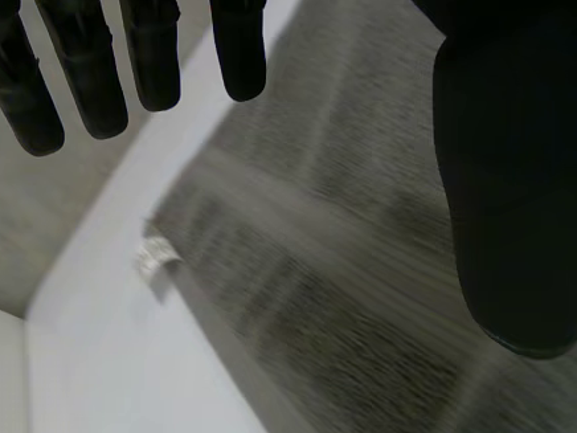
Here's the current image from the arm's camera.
Comparing how far point x=156, y=150 and point x=33, y=388 are from the camera, the nearer is point x=33, y=388.
The z-distance from the camera to point x=57, y=356 is 50.2 cm.
Of point x=25, y=199 and point x=23, y=412, the shallower in depth is point x=23, y=412.
The distance between the lens and point x=204, y=92 is 60.2 cm.
Looking through the camera, point x=209, y=62 is about 63.3 cm away.
The vector from point x=33, y=388 to point x=156, y=150 has a length of 29.9 cm.
